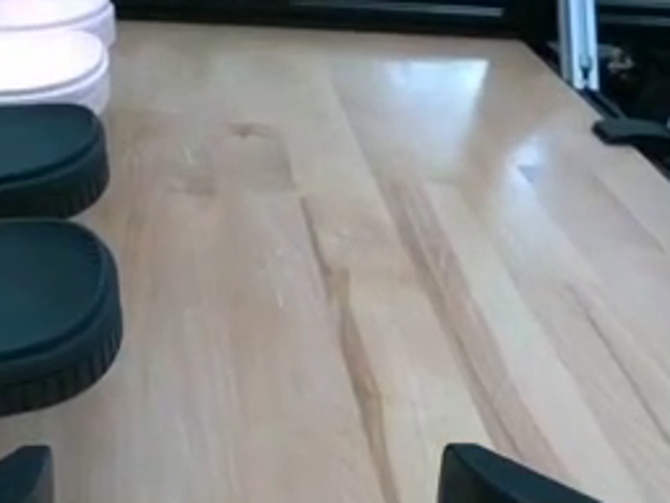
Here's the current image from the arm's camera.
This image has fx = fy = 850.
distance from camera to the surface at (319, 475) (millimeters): 298
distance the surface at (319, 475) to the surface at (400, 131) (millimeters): 322
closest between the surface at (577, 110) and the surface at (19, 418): surface at (19, 418)
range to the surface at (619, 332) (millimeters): 406
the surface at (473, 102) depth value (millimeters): 633
